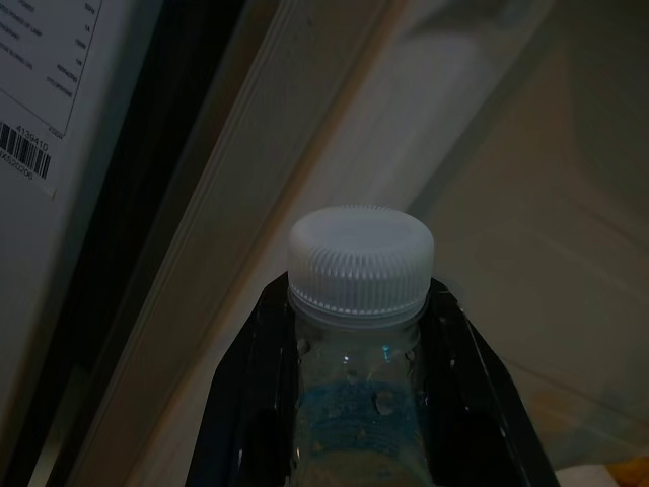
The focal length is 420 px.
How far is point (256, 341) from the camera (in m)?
0.073
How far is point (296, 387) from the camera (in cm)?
7.6
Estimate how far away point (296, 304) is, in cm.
7.6
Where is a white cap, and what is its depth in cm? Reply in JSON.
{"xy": [361, 259], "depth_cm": 6.9}
